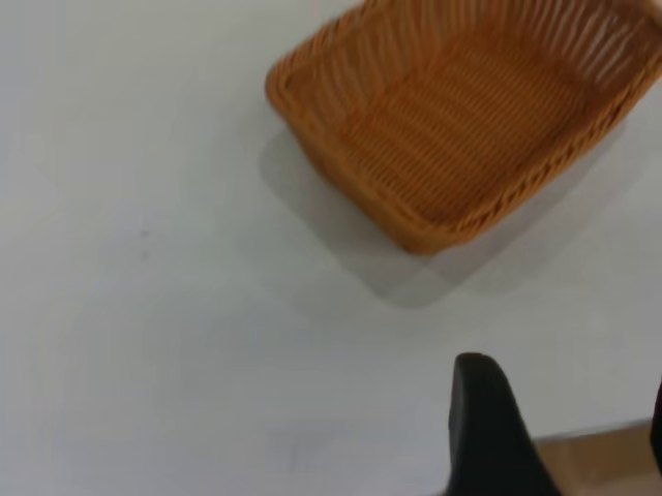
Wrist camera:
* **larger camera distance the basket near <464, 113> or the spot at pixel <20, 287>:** The basket near <464, 113>.
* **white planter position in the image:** White planter not visible.
